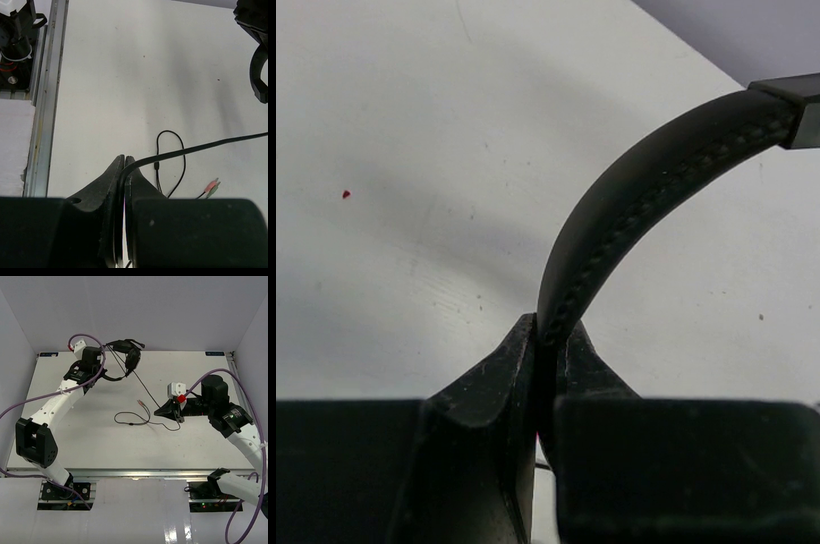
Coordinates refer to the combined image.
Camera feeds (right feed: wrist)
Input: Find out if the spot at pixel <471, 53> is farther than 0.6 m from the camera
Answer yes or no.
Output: no
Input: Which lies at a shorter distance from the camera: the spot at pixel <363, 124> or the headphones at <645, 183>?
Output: the headphones at <645, 183>
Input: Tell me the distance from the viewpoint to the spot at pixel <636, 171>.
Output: 0.095 m
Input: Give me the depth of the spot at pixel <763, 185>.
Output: 0.466 m
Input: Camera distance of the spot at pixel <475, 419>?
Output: 0.066 m
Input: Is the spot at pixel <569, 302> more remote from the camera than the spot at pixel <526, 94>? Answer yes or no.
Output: no
